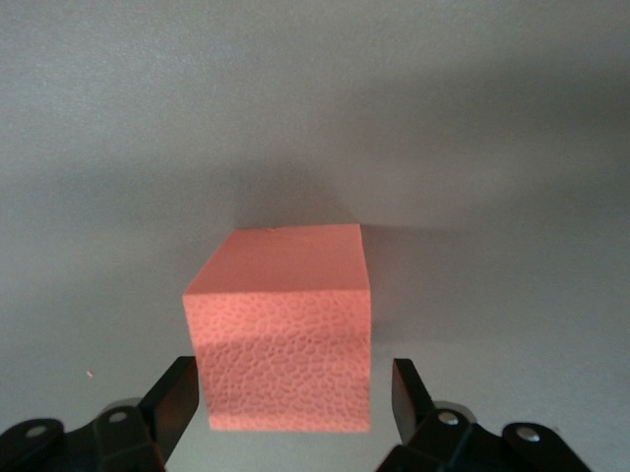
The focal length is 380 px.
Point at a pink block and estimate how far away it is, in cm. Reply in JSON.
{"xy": [277, 305], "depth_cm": 11.8}
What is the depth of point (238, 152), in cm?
16.2
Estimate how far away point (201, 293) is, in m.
0.12
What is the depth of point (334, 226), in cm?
17.0
